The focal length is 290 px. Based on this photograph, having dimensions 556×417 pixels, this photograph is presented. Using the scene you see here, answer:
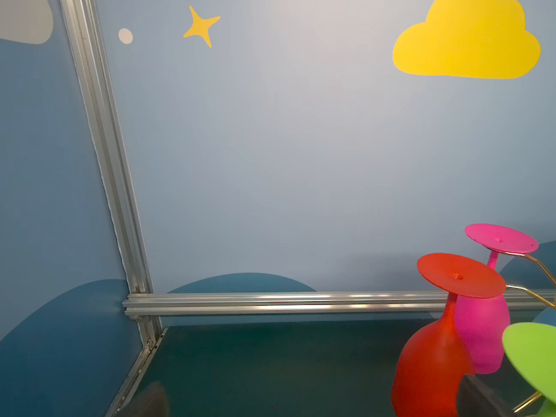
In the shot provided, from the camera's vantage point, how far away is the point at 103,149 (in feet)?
1.724

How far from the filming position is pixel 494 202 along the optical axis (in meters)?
0.544

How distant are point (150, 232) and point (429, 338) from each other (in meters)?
0.522

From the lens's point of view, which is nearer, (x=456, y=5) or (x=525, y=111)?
(x=456, y=5)

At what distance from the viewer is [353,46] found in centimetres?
47.1

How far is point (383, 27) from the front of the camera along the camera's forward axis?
1.509 feet

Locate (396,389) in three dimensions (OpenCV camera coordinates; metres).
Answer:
(0.131, 0.185, 0.293)

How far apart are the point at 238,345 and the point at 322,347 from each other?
165mm

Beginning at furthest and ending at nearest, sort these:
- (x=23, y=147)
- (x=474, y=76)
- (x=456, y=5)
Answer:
(x=474, y=76) > (x=456, y=5) > (x=23, y=147)

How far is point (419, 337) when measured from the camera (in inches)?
10.95

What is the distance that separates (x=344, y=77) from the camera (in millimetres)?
486

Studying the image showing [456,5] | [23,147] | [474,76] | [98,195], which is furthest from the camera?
[98,195]

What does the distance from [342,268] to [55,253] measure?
48.7cm

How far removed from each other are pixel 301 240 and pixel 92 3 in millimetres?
479

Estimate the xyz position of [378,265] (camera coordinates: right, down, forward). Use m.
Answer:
(0.221, 0.120, 0.601)

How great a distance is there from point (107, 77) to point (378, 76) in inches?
17.25

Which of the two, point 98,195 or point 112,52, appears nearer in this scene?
point 112,52

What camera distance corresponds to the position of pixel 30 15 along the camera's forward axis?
427 millimetres

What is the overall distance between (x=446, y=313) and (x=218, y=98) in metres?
0.446

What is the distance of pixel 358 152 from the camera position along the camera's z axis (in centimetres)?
52.5

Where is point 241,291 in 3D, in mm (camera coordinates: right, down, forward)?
(-75, 172, 633)

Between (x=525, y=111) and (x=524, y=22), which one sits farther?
(x=525, y=111)

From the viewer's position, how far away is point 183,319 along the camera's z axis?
25.02 inches
